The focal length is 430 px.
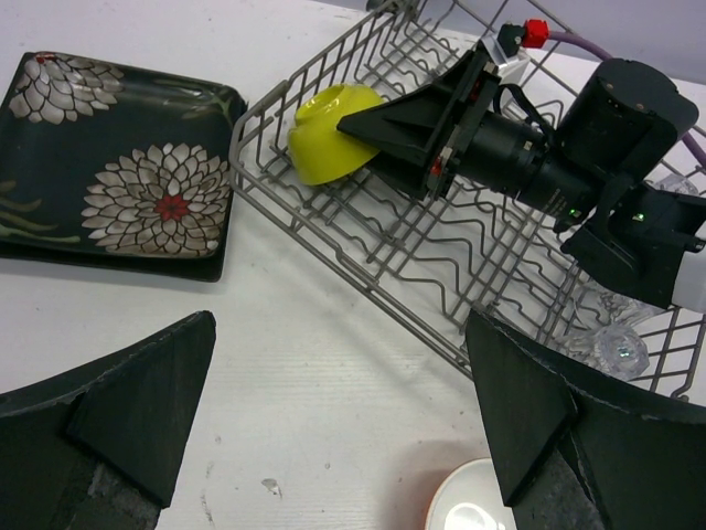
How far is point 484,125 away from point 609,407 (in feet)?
0.970

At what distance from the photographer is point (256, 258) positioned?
411 mm

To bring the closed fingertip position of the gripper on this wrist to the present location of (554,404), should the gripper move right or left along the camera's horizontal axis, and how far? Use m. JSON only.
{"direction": "right", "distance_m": 0.046}

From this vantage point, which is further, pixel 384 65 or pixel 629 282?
pixel 384 65

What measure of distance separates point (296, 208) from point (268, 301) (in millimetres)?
101

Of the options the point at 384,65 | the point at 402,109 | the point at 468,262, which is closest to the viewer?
the point at 402,109

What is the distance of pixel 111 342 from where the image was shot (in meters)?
0.353

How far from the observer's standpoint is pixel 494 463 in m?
0.116

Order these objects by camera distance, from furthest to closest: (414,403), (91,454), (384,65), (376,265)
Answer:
(384,65), (376,265), (414,403), (91,454)

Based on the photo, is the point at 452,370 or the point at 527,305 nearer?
the point at 452,370

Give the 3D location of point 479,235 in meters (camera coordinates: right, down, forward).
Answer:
(0.134, -0.037, 0.484)

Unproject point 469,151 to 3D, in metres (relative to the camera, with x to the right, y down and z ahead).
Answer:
(0.085, -0.090, 0.333)

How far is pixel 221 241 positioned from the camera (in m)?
0.372

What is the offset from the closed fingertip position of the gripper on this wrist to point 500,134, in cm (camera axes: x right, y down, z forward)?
(11.5, -12.6, 17.7)

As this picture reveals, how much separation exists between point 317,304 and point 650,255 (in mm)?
270

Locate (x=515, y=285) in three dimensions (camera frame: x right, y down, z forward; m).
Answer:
(0.171, 0.019, 0.473)

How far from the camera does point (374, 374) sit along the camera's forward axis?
39.9 cm

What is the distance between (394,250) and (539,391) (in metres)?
0.357

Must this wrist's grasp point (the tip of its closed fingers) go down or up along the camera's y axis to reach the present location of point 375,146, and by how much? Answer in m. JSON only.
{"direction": "up", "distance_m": 0.122}

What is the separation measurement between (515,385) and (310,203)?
0.362 metres

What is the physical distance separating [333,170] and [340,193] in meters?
0.080

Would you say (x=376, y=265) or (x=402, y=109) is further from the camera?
(x=376, y=265)

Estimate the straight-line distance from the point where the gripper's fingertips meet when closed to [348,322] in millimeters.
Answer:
262

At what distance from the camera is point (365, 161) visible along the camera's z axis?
373 millimetres

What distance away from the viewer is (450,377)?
0.417m

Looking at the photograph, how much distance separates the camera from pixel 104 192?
376 millimetres

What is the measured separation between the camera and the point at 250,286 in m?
0.400
